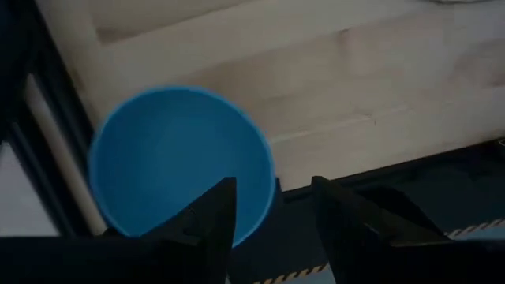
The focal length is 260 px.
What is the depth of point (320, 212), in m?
0.09
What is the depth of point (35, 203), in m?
0.27
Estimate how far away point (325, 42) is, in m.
0.25
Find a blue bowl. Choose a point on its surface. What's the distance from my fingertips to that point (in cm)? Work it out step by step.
Where the fingertips would meet: at (277, 188), depth ≈ 11.0 cm
Blue bowl: at (180, 158), depth ≈ 25.1 cm
Ahead = object depth - fingertip depth = 25.1 - 11.0 = 14.1 cm
Right of the fingertips ≈ -8.3 cm
Down from the fingertips ≈ -0.5 cm
Straight-line distance = √(ahead² + right² + down²) = √(14.1² + (-8.3)² + (-0.5)²) = 16.4 cm
